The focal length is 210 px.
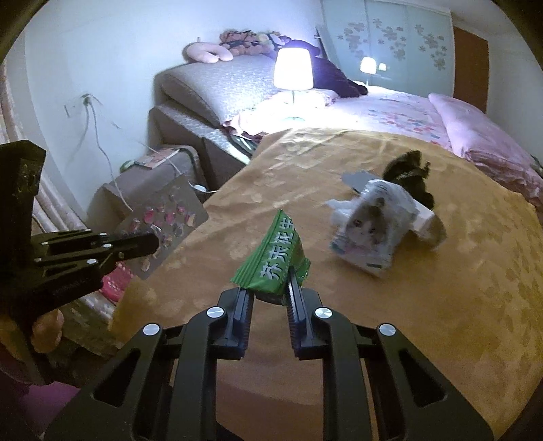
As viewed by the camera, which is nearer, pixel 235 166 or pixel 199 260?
pixel 199 260

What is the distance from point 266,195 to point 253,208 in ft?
0.085

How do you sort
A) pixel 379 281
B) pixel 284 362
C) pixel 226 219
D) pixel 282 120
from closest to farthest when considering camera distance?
pixel 284 362 < pixel 379 281 < pixel 226 219 < pixel 282 120

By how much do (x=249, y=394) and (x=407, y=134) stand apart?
3.232 feet

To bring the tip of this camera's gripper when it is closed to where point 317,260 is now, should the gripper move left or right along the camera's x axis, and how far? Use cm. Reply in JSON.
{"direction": "right", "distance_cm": 4.0}

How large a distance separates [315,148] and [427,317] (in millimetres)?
291

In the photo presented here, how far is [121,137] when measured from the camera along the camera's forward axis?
875mm

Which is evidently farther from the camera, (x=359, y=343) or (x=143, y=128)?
(x=143, y=128)

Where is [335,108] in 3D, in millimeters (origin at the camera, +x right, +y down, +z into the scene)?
(375, -659, 1027)

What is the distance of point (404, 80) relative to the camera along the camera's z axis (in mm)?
2179

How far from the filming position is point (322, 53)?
2349 mm

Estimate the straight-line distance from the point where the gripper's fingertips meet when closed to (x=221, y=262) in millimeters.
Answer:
76

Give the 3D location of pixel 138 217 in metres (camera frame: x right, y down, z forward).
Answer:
(-0.111, -0.005, 0.152)

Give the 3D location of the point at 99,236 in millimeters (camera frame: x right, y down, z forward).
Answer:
(-152, 12, 140)

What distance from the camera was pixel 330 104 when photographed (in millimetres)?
1093

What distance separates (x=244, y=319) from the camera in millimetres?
79

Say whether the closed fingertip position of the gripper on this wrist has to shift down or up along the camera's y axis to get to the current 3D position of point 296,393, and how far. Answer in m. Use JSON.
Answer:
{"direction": "down", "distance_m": 0.077}

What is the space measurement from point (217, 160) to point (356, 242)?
0.941 m

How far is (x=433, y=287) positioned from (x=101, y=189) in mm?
1317

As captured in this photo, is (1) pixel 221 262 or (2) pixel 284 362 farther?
(1) pixel 221 262

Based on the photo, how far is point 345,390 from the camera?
0.135ft

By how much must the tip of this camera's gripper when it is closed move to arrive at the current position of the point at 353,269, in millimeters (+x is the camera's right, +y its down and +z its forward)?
(70, 4, 37)

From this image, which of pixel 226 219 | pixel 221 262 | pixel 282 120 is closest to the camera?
pixel 221 262

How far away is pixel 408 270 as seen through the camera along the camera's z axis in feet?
0.511

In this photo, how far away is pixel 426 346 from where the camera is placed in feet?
0.345

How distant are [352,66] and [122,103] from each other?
130.20 inches

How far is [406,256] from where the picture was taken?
16.6cm
